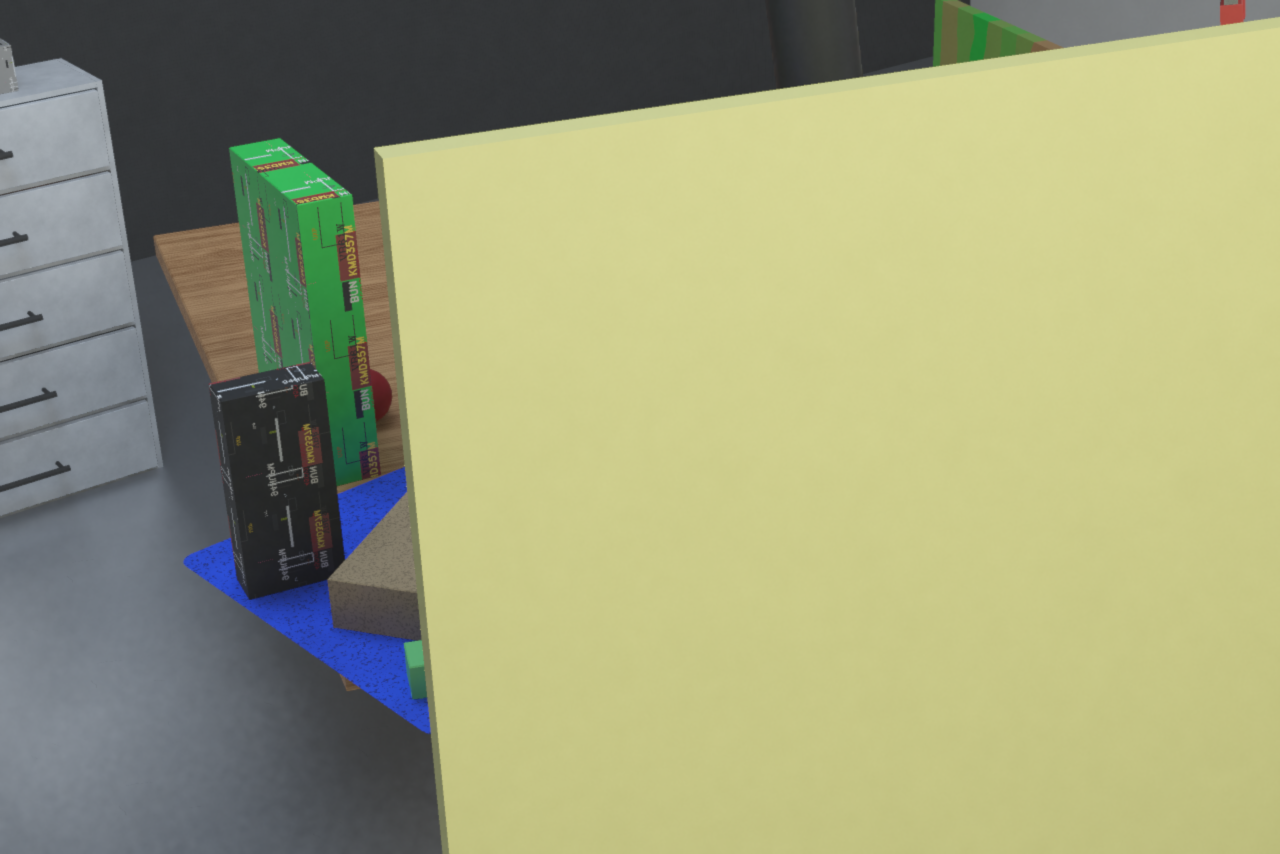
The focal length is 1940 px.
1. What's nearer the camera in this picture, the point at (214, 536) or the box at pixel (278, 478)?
the box at pixel (278, 478)
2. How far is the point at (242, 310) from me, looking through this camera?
2.24 metres
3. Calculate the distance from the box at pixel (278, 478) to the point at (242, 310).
0.66 metres
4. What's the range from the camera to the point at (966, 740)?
1.33 metres
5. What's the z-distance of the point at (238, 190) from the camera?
1.88 metres
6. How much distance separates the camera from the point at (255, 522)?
1.63 metres
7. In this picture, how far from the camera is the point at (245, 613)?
2.99 metres
